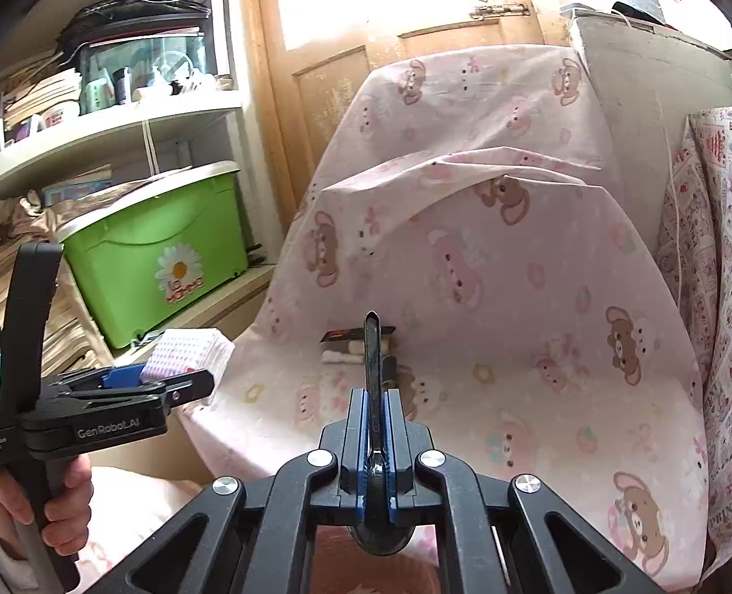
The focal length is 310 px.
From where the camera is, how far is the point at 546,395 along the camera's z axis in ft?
0.832

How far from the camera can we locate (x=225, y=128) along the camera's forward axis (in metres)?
0.658

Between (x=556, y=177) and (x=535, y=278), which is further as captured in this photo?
(x=535, y=278)

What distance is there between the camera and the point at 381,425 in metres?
0.105

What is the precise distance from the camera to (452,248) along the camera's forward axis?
29.6cm

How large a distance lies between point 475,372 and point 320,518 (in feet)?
0.913

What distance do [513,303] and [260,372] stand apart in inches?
12.31

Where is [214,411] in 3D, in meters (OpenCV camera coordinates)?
(-0.181, 0.133, 0.316)

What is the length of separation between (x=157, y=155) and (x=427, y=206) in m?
0.843

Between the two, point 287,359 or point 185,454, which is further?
point 185,454

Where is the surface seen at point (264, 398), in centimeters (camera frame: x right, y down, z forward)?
(-11.8, 11.6, 32.9)

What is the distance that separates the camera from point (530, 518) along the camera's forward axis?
0.158 feet

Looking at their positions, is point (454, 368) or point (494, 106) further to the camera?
point (494, 106)

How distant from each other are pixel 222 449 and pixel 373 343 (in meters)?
0.255

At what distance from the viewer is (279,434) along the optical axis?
0.903ft

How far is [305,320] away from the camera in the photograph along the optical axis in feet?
1.345

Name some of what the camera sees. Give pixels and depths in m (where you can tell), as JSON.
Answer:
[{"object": "wooden door", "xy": [400, 27]}, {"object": "black spoon-like utensil", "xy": [371, 351], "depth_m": 0.133}]

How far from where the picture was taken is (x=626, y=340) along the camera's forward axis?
9.72 inches
